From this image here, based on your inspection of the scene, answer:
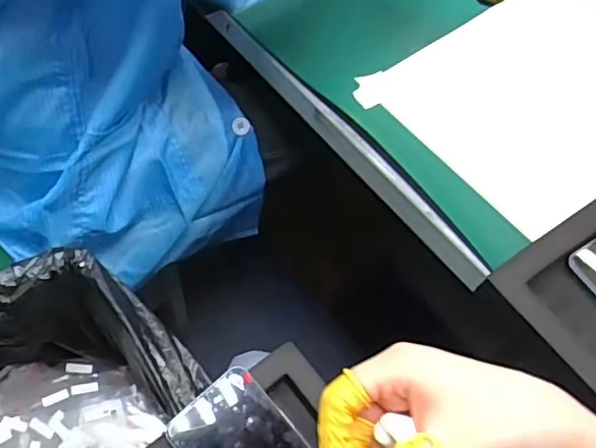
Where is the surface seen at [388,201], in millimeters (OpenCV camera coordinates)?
(83, -21, 537)

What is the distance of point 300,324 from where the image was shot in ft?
3.73

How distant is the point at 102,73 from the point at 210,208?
21.9 cm

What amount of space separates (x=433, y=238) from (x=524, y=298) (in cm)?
10.3

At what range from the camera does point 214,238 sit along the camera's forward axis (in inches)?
30.85

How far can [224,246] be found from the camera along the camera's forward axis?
1138mm

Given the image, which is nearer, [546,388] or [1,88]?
[546,388]

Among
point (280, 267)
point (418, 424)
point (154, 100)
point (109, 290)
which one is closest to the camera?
point (418, 424)

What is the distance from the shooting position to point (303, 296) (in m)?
1.13

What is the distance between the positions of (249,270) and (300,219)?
0.15 m

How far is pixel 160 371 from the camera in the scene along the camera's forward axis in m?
0.51

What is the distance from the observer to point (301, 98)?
0.57 metres

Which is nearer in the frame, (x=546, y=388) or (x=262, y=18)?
(x=546, y=388)

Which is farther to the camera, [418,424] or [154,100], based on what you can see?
[154,100]

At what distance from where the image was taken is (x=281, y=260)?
112.4cm

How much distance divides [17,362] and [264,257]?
57.6cm

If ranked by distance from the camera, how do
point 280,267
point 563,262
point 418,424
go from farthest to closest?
point 280,267 > point 563,262 > point 418,424

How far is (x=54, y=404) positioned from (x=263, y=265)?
0.53 meters

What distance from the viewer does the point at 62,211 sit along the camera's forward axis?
572 millimetres

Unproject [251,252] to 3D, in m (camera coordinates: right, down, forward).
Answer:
(-0.095, 0.056, 1.137)

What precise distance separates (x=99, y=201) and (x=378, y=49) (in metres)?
0.35

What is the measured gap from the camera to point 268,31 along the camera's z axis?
0.66 metres

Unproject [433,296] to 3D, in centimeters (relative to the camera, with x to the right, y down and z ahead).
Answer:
(23.2, 12.5, 101.1)
